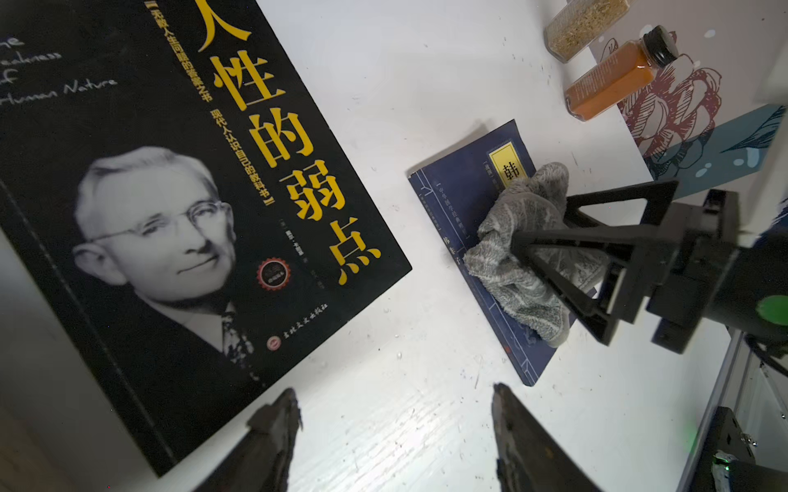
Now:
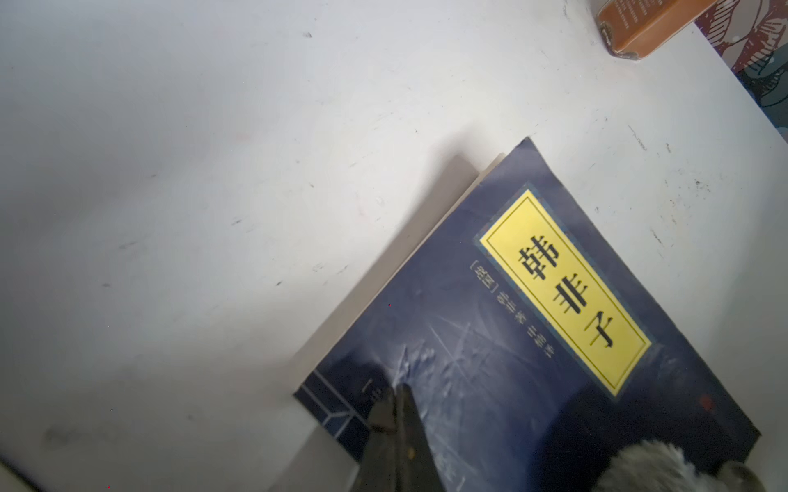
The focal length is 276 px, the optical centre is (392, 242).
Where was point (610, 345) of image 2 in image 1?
hidden
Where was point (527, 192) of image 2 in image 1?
[510, 142]
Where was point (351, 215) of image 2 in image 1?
[436, 126]
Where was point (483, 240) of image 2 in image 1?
[490, 154]
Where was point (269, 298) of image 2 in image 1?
[401, 141]
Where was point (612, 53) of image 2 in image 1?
[570, 112]
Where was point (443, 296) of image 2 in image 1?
[471, 168]
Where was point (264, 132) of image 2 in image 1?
[407, 78]
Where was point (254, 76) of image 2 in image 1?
[405, 54]
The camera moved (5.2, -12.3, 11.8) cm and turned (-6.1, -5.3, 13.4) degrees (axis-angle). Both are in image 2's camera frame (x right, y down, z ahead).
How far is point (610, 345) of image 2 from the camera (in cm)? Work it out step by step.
Same point in image 1: hidden, so can't triangulate
Estimated depth ≈ 12.6 cm
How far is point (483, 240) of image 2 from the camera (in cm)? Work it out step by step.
Same point in image 1: (490, 154)
Lens distortion: small
With the camera's turn undone = (490, 154) rotated by (6.1, 5.3, -13.4) degrees = (496, 91)
Parallax in y = 91 − 240 = -149 px
Pixels from centre = 91 − 242 = -151 px
Depth = (focal length × move down − pixels from centre × move ahead) / parallax = (276 × (-12.3) − (-151) × 11.8) / (-149) = (-3394.8 − (-1781.8)) / (-149) = -1613 / (-149) = 10.8 cm
